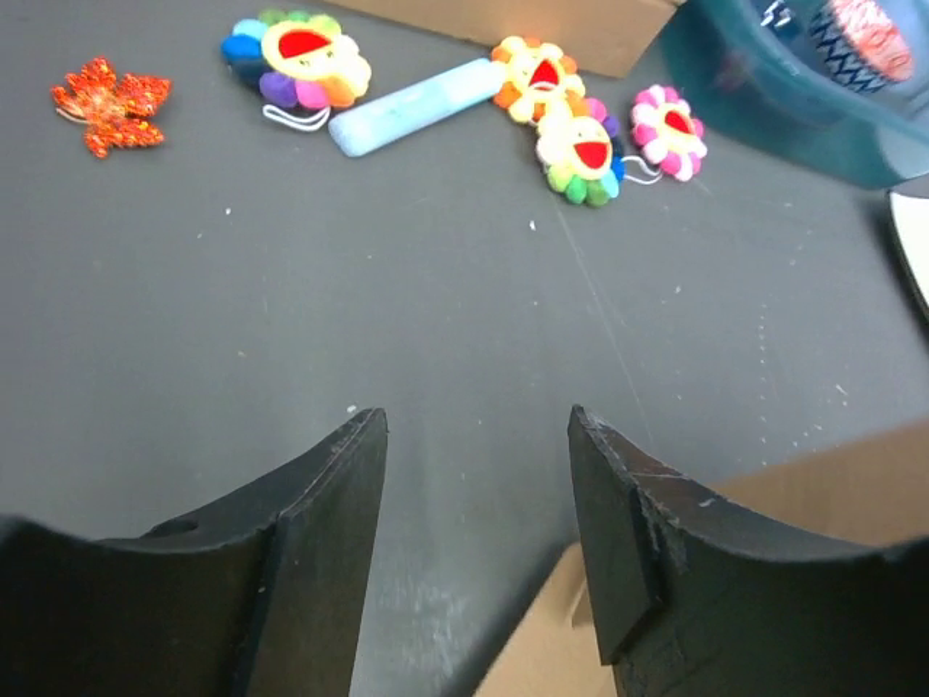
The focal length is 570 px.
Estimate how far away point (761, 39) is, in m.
0.376
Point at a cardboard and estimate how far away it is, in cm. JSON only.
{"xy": [604, 35], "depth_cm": 38.6}
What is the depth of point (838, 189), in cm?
52.8
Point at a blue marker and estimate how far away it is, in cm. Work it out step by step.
Pixel: (398, 115)
Opposite edges: (411, 86), (427, 125)
Apparent size = sqrt((427 - 411)^2 + (125 - 86)^2) = 42 px
Real size: about 2.2 cm
Distance from the camera = focal length * real size / apparent size = 570 * 2.2 / 42 = 29.9 cm
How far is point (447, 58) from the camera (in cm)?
35.3
